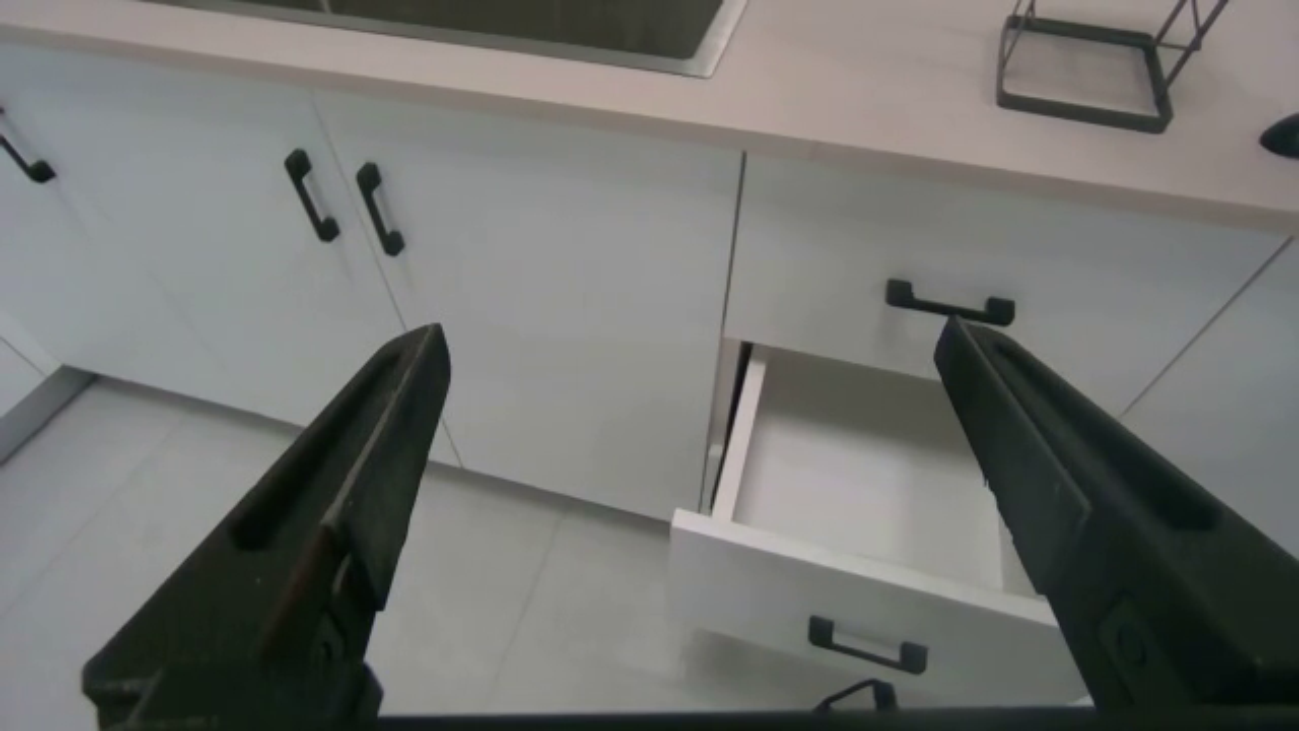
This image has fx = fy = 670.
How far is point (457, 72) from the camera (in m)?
0.546
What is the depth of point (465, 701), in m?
0.970
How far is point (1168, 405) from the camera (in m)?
0.599
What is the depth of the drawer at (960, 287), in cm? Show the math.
True span ~ 38.1 cm
Opposite edges: (735, 253), (1205, 325)
Apparent span = sqrt((1205 - 735)**2 + (325 - 253)**2) = 475 px
Depth = focal length * true span / apparent span = 670 * 38.1 / 475 = 53.7 cm
